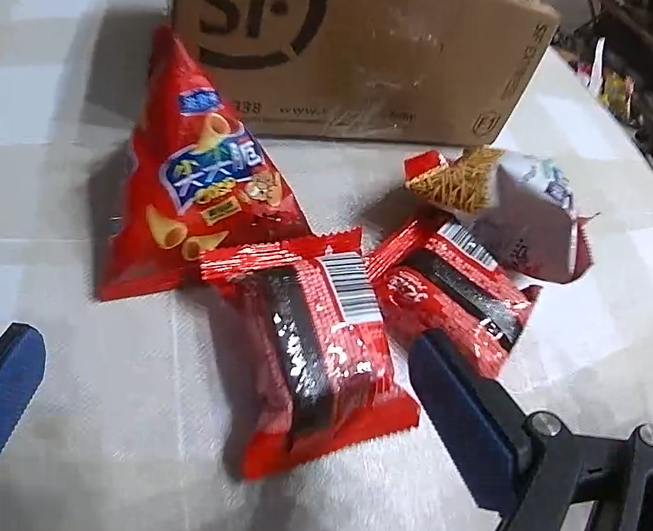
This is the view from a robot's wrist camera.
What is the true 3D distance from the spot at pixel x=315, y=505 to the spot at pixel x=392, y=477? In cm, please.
3 centimetres.
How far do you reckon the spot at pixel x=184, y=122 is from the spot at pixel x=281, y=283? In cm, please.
7 centimetres.
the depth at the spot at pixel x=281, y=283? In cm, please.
15 centimetres.
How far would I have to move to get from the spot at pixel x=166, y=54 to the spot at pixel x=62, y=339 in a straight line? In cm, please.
13 centimetres.
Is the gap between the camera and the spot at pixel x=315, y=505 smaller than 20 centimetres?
Yes.
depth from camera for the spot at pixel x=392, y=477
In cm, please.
16 centimetres.
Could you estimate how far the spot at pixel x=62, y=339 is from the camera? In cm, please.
15 centimetres.
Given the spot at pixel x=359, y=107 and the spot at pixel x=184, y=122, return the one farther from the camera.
The spot at pixel x=359, y=107.
